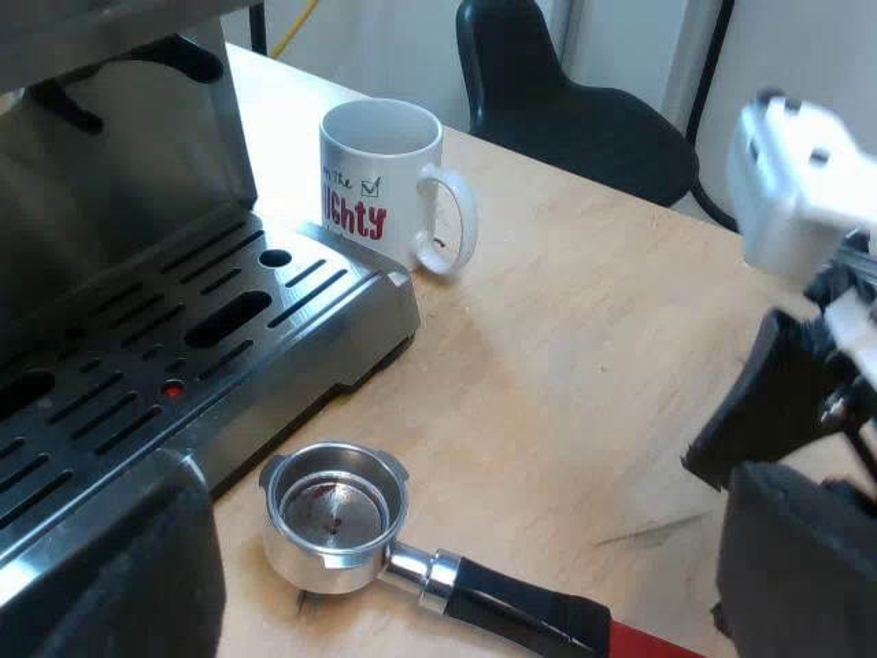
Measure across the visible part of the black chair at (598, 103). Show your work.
Actual size ≈ 34.2 cm
Edges: (458, 50), (683, 136)
Size in pixels = √((683 - 458)² + (136 - 50)²) = 241 px
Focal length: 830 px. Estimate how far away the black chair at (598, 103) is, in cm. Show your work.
Depth = focal length · actual size / size in pixels = 830 · 34.2 / 241 = 117.8 cm
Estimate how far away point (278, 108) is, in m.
0.756
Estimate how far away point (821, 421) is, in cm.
28.2
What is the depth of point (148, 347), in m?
0.421
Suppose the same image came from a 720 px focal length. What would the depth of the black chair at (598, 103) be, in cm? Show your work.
Depth = focal length · actual size / size in pixels = 720 · 34.2 / 241 = 102.2 cm
